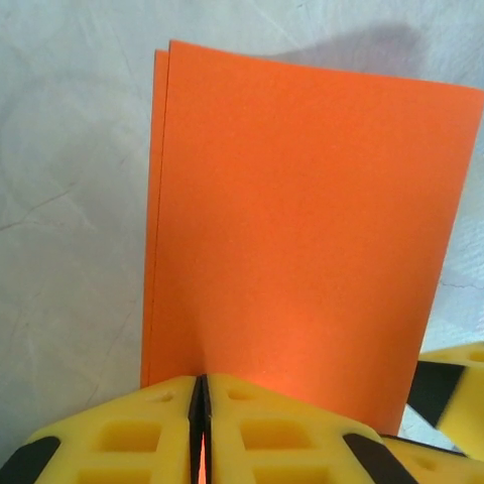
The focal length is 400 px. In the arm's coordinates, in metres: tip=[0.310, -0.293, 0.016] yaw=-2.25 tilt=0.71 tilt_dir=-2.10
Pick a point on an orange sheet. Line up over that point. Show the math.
Orange sheet: at (307, 184)
Going straight down, the gripper lands at: (196, 391)
Gap right in the image ≈ 0.026 m
Gap up in the image ≈ 0.047 m
Image right, in the arm's axes = (cos(yaw), sin(yaw)) = (cos(-2.25), sin(-2.25)) = (-0.628, -0.778)
Image up, in the arm's axes = (-sin(yaw), cos(yaw)) = (0.778, -0.628)
Move = gap right · image right + gap up · image up = 0.026 · (-0.628, -0.778) + 0.047 · (0.778, -0.628) = (0.020, -0.050) m
Target = tip + move = (0.310, -0.293) + (0.020, -0.050) = (0.330, -0.343) m
Distance to move = √(0.020² + (-0.050)²) = 0.054 m
Lined up before the move (within 0.02 m)? 0.054 ≥ 0.02, so no
